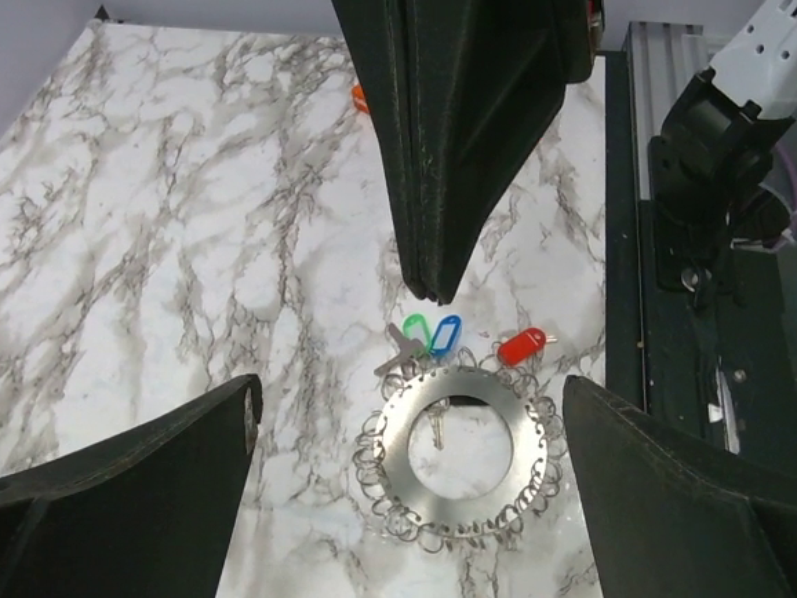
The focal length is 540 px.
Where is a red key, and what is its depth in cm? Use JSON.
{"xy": [528, 342], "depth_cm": 48.1}
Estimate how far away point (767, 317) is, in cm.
49.1
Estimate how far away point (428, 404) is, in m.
0.459
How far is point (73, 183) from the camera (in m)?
0.599
